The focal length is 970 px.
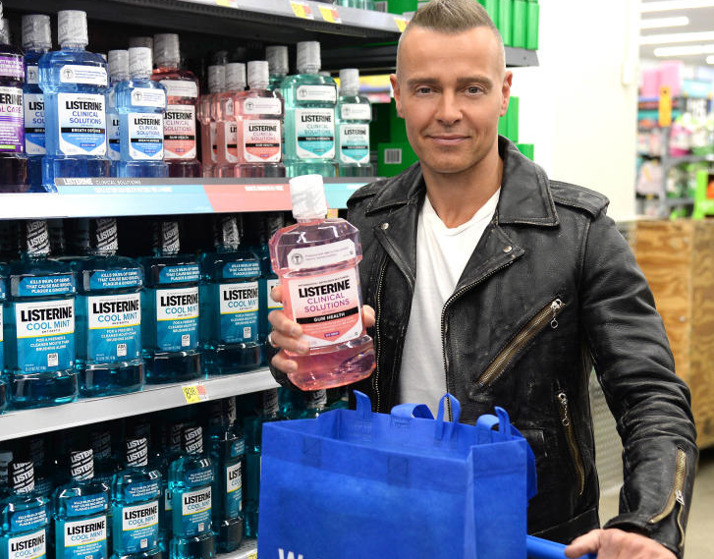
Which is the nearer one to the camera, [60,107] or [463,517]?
[463,517]

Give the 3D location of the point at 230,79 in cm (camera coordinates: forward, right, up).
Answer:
(257, -34, 53)

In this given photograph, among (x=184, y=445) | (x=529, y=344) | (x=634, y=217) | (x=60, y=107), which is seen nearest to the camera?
(x=529, y=344)

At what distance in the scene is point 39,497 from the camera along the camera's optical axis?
2.12m

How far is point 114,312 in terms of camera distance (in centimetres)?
222

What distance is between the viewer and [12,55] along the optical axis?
6.55 ft

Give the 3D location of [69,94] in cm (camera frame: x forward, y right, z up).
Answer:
(210, -63, 40)

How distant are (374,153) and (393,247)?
59.3 inches

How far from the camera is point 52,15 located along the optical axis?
104 inches

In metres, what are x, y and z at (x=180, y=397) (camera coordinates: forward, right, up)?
(2.27, -0.42, -0.28)

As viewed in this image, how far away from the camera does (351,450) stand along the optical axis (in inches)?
45.9

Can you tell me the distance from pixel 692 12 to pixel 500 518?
18210 mm

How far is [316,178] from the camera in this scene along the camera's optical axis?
1524mm

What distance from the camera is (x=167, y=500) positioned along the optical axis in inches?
95.7

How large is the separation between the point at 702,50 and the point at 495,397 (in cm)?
2304

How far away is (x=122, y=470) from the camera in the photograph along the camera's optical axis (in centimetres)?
235

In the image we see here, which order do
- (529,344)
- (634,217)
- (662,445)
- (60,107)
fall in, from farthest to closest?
(634,217), (60,107), (529,344), (662,445)

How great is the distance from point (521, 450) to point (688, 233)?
4602 millimetres

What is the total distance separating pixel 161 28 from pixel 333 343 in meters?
1.61

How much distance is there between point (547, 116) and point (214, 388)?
10.5ft

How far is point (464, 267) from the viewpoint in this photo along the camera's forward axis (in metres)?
1.79

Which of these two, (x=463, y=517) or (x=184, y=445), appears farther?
(x=184, y=445)

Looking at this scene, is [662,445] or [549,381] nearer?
[662,445]
